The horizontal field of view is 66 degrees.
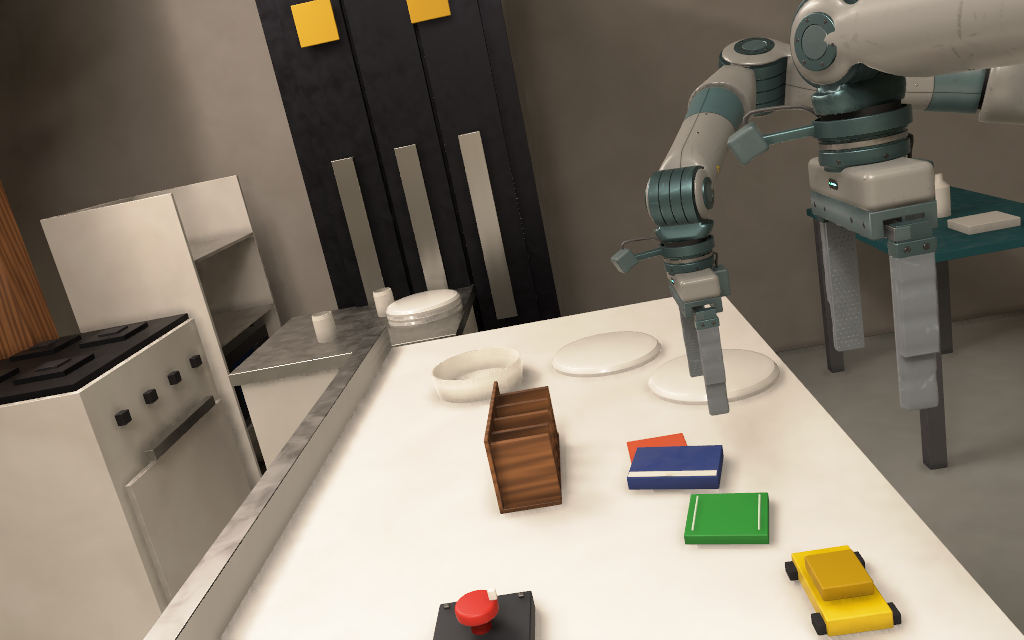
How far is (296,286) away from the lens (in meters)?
4.148

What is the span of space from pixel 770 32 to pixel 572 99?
38.24 inches

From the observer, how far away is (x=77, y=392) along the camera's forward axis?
2.416 metres

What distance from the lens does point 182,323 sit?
10.294 feet

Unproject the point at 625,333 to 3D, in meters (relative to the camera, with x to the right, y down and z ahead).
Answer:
(0.277, 0.033, 1.928)

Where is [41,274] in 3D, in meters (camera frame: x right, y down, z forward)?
(-2.496, -0.241, 4.185)

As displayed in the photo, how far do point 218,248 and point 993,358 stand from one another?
347.5 cm

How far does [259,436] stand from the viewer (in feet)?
8.421

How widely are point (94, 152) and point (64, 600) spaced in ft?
7.646

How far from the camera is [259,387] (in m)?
2.519

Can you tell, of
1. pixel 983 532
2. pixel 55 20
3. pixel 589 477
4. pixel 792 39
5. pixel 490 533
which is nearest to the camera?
pixel 792 39

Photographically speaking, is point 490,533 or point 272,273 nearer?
point 490,533

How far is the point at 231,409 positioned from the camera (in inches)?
130.32

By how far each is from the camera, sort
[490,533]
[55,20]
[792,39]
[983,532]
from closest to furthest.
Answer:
[792,39] → [490,533] → [983,532] → [55,20]

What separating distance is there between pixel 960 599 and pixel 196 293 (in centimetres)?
293.0

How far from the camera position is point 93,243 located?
313.2cm

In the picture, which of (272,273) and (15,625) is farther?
(272,273)

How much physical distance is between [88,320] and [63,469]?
92.9cm

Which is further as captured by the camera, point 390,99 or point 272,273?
point 272,273

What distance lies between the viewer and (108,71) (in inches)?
152.71

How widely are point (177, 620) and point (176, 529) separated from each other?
193.3cm

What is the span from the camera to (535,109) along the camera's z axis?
384.9 cm

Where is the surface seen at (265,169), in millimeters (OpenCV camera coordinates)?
(-1244, -760, 3983)
